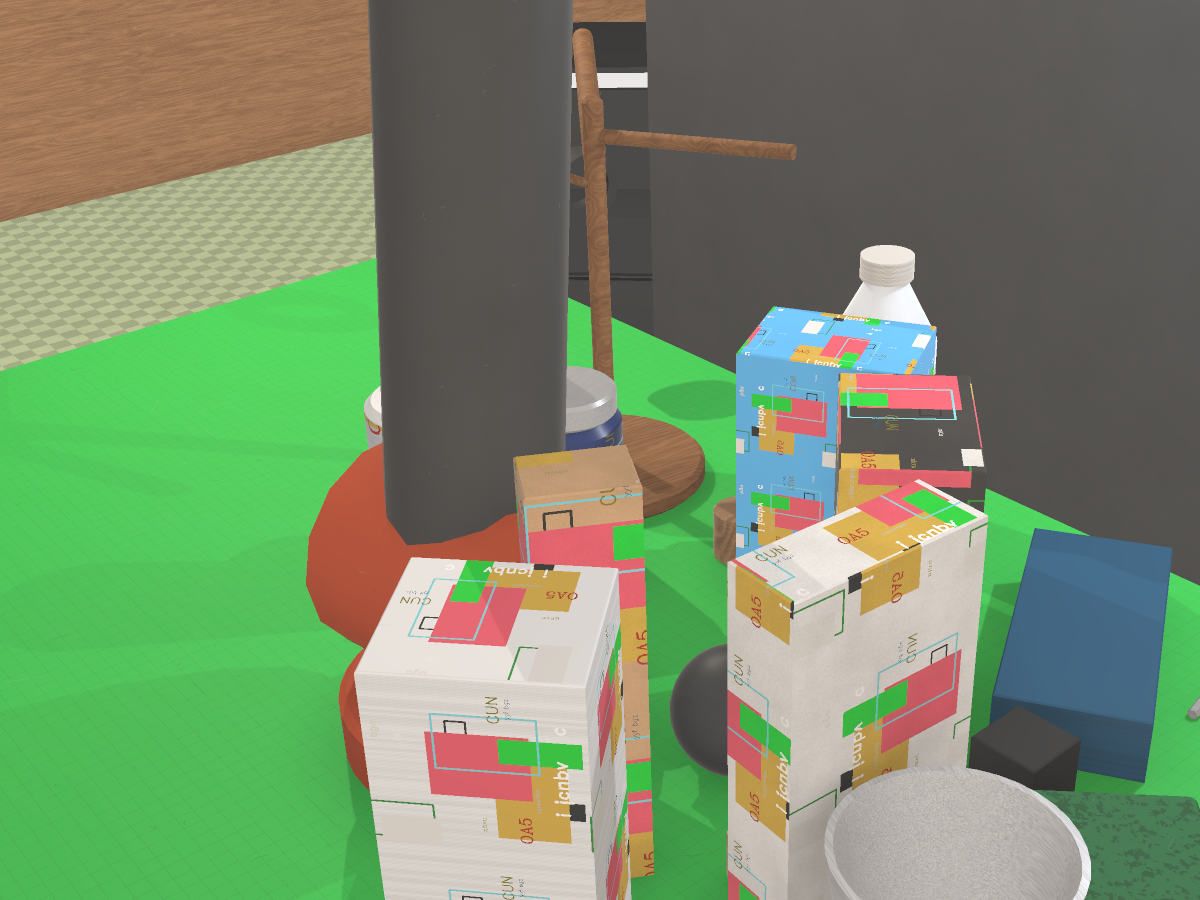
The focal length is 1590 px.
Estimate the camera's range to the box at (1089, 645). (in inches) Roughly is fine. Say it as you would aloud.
Thirty inches
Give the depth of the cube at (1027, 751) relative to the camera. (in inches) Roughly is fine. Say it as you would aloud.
Twenty-eight inches
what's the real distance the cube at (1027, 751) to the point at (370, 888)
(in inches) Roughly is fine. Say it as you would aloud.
Twelve inches
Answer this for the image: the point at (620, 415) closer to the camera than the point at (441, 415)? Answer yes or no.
No
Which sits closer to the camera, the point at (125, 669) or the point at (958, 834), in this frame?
The point at (958, 834)
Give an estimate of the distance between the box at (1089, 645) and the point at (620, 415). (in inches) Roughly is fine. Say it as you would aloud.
Eleven inches
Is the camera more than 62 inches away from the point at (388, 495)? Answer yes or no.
No
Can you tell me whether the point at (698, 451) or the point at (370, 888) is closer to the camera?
The point at (370, 888)
